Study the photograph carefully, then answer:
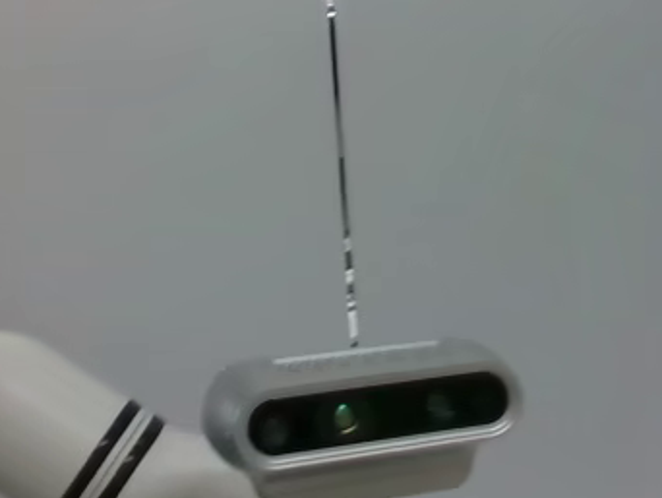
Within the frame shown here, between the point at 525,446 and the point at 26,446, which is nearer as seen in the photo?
the point at 26,446

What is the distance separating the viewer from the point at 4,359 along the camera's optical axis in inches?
19.94

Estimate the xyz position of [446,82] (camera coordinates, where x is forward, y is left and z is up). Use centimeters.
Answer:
(82.2, -8.1, 11.8)

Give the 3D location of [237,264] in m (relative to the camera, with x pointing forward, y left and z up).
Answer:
(0.821, 0.065, -0.010)

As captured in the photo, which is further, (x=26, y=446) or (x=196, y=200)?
(x=196, y=200)

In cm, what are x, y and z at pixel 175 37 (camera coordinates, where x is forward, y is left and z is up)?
(79.6, 10.6, 14.3)

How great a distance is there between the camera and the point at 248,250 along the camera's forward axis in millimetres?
821

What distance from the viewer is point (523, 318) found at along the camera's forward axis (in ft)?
2.761

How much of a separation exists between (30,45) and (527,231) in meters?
0.364

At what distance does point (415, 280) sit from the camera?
83.4 cm

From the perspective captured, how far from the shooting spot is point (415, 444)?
1.170 feet

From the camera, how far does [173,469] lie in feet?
1.685

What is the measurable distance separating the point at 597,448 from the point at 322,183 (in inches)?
10.90

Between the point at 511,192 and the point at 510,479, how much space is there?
20.5 centimetres

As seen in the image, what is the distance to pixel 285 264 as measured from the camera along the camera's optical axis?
2.708ft

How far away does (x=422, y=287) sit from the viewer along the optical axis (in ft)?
2.738

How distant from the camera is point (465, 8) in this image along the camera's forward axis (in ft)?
2.681

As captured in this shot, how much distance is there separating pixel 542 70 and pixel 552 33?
27mm

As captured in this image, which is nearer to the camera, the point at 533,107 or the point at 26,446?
the point at 26,446

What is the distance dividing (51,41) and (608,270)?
41.9cm

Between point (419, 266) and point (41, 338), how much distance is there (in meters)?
0.259
